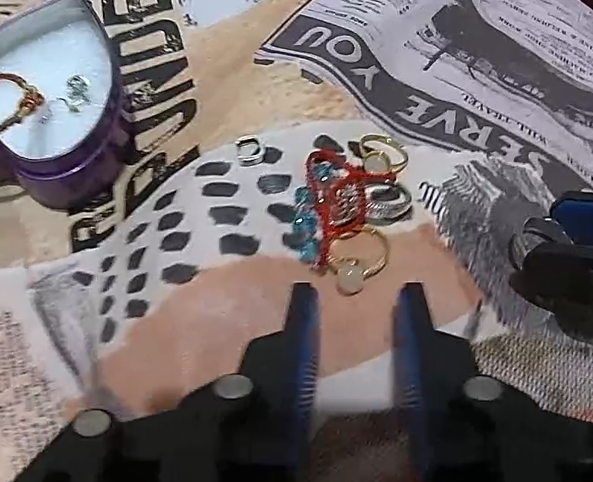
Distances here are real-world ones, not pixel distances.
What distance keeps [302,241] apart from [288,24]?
11.4 centimetres

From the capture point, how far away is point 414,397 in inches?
3.49

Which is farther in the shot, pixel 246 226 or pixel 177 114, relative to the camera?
pixel 177 114

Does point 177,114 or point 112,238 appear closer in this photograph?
point 112,238

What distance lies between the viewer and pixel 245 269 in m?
0.136

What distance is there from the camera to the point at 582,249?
112 millimetres

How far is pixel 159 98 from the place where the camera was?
0.693ft

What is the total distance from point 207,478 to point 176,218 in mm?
97

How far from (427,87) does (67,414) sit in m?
0.192

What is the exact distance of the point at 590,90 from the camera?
8.92 inches

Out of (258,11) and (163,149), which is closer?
(163,149)

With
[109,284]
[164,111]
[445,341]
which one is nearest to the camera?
[445,341]

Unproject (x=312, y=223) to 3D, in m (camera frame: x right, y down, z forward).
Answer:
(0.005, -0.005, 0.147)

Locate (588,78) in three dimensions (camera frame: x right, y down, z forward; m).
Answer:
(0.180, -0.098, 0.238)

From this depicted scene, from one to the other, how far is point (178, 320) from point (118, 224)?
0.219ft

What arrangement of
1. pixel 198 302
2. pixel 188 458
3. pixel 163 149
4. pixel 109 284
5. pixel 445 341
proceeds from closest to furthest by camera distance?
1. pixel 188 458
2. pixel 445 341
3. pixel 198 302
4. pixel 109 284
5. pixel 163 149

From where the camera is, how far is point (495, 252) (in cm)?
14.0

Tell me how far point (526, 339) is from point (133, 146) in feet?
0.573

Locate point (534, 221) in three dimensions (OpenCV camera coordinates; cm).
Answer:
(7.8, -0.5, 14.0)

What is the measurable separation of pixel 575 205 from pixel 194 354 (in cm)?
12.3

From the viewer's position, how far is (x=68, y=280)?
0.167m

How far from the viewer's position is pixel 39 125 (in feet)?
0.559

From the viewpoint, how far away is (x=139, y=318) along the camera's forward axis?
0.135 meters
